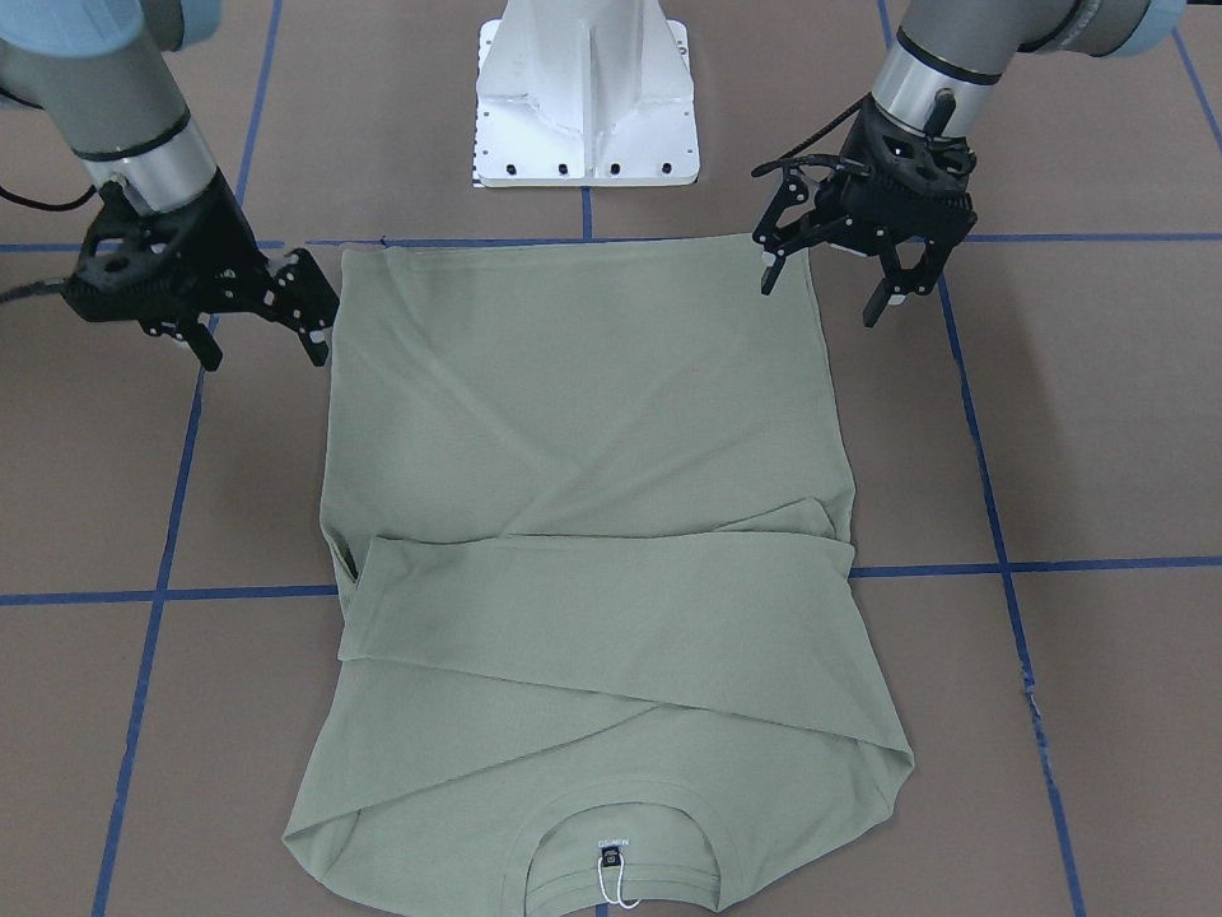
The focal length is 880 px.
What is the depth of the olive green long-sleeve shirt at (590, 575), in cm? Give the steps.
Actual span ≈ 48.3 cm
Edge pixels: (329, 575), (850, 575)
Apparent span = 850 − 329 = 521 px
Depth = focal length × actual span ÷ apparent span = 880 × 48.3 ÷ 521 = 81.6 cm
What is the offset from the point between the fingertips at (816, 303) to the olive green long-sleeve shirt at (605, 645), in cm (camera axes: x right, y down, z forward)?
-18.0, 29.9, 6.6
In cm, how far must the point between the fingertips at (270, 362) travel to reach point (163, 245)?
16.9
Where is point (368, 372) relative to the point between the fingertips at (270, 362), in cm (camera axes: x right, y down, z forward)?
2.2, -1.1, 18.4
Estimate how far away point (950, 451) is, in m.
0.908
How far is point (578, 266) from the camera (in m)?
0.975
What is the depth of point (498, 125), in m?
1.051
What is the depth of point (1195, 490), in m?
0.902
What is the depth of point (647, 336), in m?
0.946
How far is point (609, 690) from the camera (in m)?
0.778
